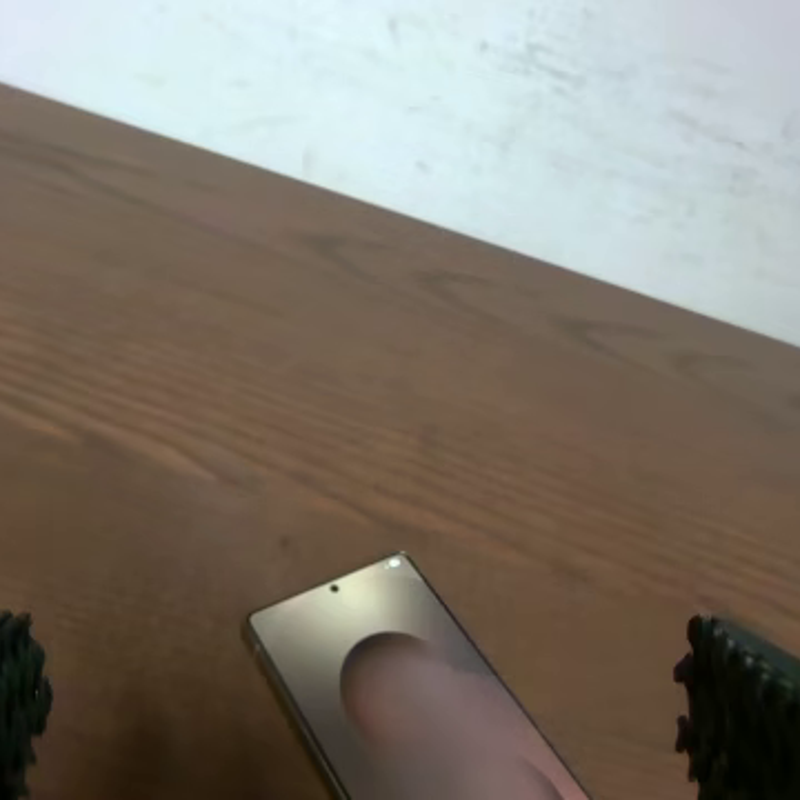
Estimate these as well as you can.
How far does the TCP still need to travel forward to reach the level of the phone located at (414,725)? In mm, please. 103
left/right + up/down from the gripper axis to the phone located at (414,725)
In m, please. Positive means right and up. 0.012, -0.137
